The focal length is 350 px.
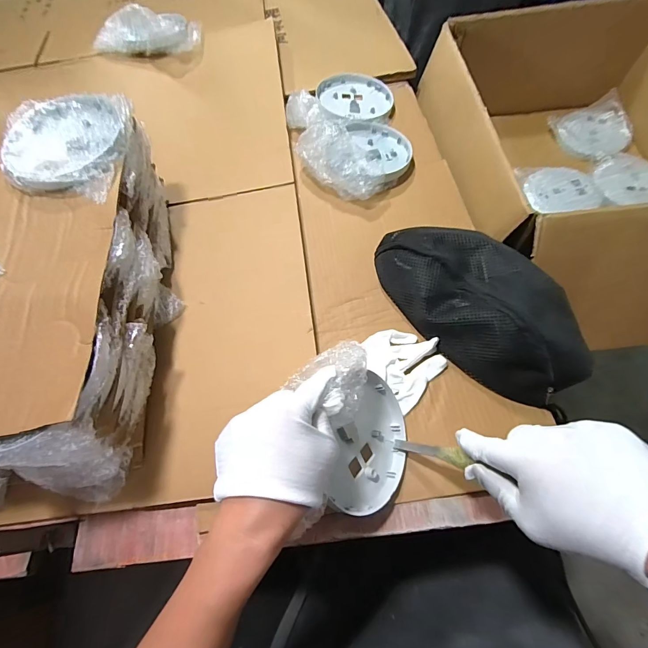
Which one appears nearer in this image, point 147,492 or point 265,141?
point 147,492

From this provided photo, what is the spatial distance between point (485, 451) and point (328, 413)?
0.423 ft

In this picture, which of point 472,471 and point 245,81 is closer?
point 472,471

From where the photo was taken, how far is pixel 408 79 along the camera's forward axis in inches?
27.51

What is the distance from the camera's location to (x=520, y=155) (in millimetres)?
781

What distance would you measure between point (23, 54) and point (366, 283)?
33.65 inches

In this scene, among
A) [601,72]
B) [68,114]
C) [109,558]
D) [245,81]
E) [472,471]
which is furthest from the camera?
[601,72]

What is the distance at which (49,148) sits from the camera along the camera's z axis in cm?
39.7

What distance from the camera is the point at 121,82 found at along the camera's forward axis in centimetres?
65.0

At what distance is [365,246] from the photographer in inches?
20.42

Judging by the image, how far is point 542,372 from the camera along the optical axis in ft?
1.233

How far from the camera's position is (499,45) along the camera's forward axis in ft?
2.361

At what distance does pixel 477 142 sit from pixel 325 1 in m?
0.571

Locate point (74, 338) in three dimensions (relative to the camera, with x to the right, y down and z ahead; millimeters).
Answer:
(-222, 14, 303)

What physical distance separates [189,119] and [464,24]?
20.67 inches

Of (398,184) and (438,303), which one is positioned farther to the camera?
(398,184)

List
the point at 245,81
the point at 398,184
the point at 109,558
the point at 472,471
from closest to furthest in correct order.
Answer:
1. the point at 472,471
2. the point at 109,558
3. the point at 398,184
4. the point at 245,81

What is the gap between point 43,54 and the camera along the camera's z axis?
0.717 meters

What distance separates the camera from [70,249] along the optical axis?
34.9 cm

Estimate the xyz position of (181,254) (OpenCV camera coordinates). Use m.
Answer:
(-0.204, -0.098, 0.498)

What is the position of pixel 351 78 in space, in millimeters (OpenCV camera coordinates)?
(49, -452, 667)

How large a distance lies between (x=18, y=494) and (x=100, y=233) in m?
0.299

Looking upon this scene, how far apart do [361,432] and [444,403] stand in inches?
4.36
